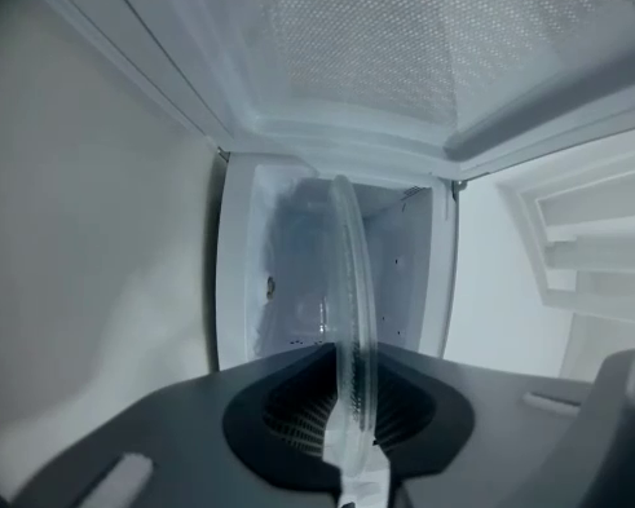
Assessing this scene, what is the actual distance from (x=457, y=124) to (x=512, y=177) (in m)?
0.759

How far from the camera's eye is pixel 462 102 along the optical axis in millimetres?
70

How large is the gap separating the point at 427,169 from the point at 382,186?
0.179ft

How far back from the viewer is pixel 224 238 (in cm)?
16.5

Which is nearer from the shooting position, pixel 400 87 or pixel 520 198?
pixel 400 87

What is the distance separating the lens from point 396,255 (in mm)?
294

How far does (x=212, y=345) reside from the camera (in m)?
0.193

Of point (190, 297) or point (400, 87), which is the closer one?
point (400, 87)

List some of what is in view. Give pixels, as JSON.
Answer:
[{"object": "plate", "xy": [348, 297]}]

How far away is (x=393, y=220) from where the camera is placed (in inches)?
11.04

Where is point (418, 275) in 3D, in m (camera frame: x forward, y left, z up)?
(0.184, -0.104, -0.023)

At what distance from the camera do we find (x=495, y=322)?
53.4cm

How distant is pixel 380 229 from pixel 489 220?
542mm

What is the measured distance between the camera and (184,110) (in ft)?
0.306

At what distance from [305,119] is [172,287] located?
6.14 inches

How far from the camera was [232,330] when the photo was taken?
0.170 meters

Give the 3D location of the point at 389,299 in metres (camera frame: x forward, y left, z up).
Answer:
(0.310, -0.121, -0.078)

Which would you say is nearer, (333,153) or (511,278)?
(333,153)
